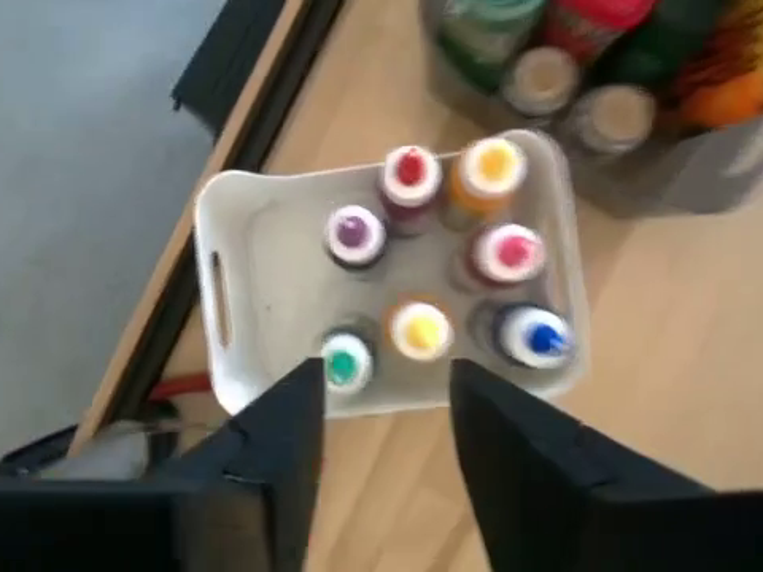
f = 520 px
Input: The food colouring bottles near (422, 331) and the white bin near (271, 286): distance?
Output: 14.0 cm.
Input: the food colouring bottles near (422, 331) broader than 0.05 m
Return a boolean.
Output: False
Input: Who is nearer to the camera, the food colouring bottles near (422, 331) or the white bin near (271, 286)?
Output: The food colouring bottles.
